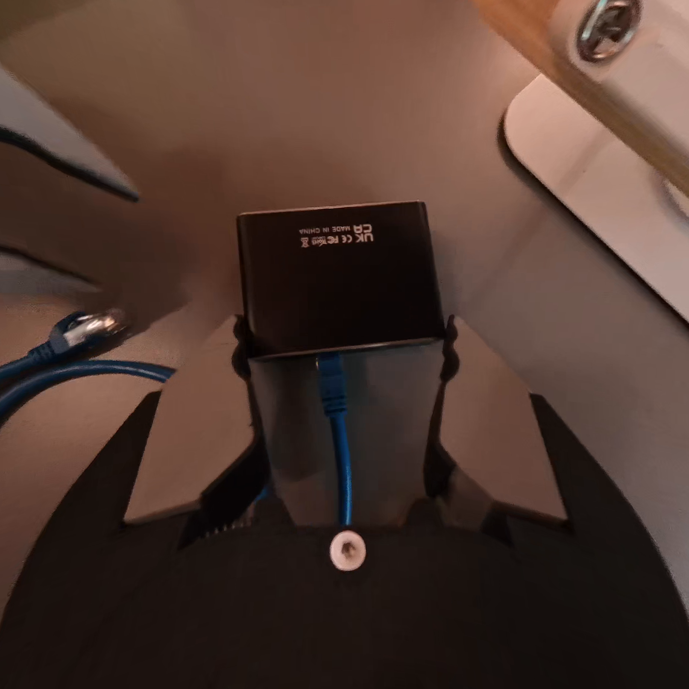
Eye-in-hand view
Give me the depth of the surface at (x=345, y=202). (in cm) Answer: 16.1 centimeters
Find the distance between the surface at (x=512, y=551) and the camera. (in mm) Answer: 50 millimeters
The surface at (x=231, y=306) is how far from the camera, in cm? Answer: 15.2 centimeters
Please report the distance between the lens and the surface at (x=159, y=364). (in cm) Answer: 14.7 centimeters
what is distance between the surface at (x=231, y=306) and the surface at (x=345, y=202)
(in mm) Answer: 81 millimeters
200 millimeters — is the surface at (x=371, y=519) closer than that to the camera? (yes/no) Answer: yes
